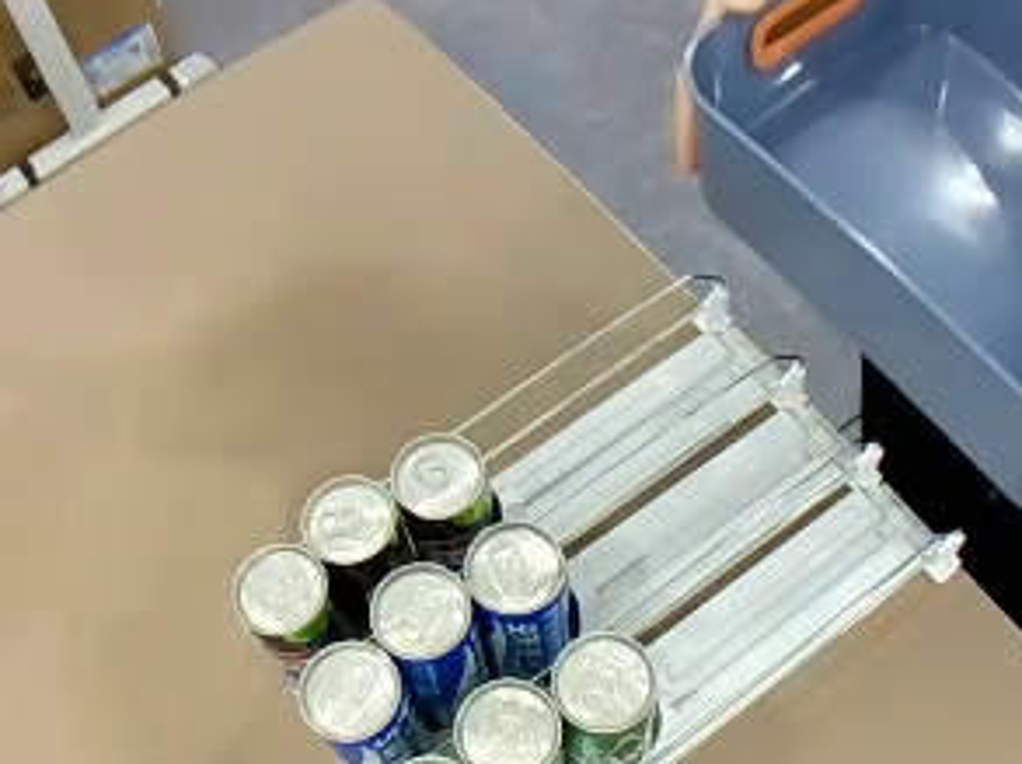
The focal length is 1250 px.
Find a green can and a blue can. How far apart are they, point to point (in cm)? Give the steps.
Green can: pixel (601, 682), depth ~ 60.6 cm
Blue can: pixel (517, 570), depth ~ 63.1 cm
Difference across the image ~ 6.8 cm
Depth difference = 63.1 - 60.6 = 2.5 cm
Straight-line distance = sqrt(difference across the image**2 + depth difference**2) = sqrt(6.8**2 + 2.5**2) = 7.2 cm
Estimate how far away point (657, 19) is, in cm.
212.6
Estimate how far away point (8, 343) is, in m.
0.857
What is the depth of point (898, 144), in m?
0.643
